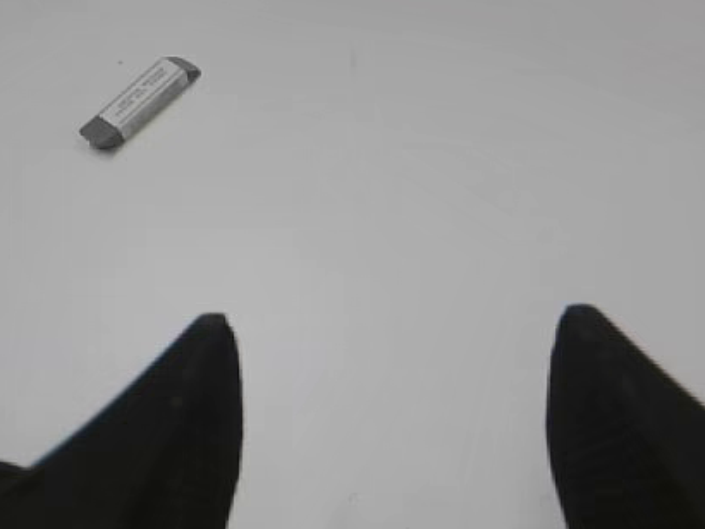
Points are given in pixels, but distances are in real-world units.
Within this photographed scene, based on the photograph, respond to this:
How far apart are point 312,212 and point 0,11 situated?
0.210 metres

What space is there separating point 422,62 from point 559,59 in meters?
0.069

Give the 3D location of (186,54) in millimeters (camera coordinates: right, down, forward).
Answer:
(-84, -107, 430)

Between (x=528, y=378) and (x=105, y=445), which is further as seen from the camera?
(x=528, y=378)

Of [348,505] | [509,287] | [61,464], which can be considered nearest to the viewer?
[61,464]

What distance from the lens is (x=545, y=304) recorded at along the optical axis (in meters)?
0.355

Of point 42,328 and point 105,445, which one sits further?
point 42,328

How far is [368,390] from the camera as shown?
1.128 ft

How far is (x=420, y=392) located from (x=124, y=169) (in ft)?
0.571

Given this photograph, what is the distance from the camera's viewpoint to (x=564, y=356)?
0.109m

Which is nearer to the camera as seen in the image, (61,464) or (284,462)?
(61,464)

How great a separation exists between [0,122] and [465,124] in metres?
0.224

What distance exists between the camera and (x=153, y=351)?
0.358m

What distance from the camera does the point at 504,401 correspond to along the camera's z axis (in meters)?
0.338

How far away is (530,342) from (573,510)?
242 mm

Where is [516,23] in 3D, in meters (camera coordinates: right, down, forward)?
(0.085, -0.125, 0.426)

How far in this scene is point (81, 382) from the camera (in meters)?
0.355

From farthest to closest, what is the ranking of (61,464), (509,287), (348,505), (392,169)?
(392,169), (509,287), (348,505), (61,464)

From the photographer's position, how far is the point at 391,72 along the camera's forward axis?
41.6 cm

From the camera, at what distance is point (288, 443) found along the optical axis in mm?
337

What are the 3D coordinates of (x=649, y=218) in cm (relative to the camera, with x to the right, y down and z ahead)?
(13.2, -2.0, 37.0)

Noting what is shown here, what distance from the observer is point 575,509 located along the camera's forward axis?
4.34 inches

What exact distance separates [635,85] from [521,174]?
7.9 centimetres
